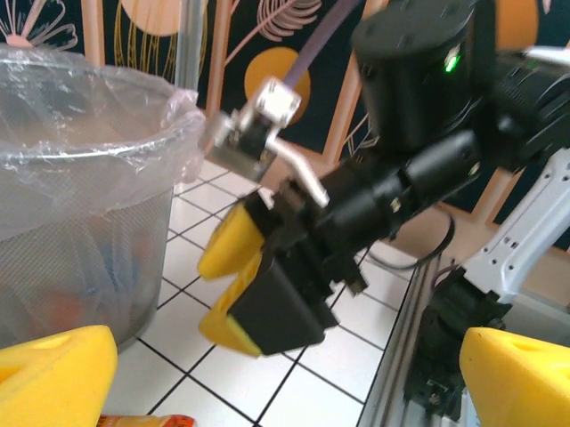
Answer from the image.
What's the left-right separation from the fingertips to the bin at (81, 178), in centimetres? 15.0 centimetres left.
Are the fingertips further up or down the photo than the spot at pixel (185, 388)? Up.
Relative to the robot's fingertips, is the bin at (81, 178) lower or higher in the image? Higher.
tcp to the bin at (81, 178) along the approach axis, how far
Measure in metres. 0.171 metres.
